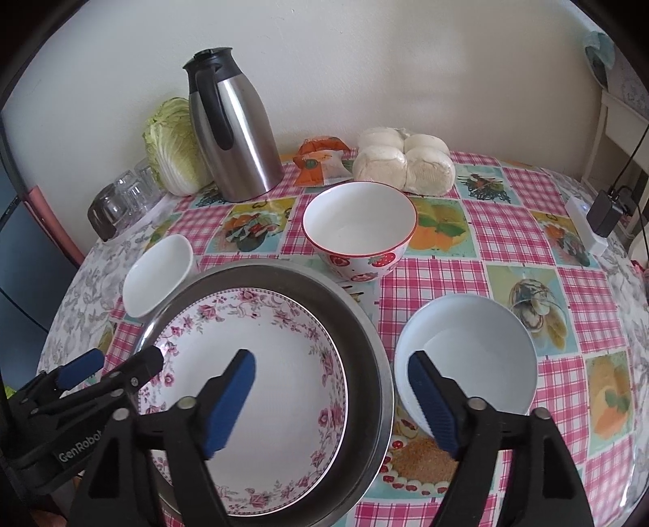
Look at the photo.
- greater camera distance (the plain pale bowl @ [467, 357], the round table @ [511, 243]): The round table.
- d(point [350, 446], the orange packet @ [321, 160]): 36.7 cm.
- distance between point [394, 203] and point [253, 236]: 19.3 cm.
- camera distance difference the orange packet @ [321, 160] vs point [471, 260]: 9.5 cm.
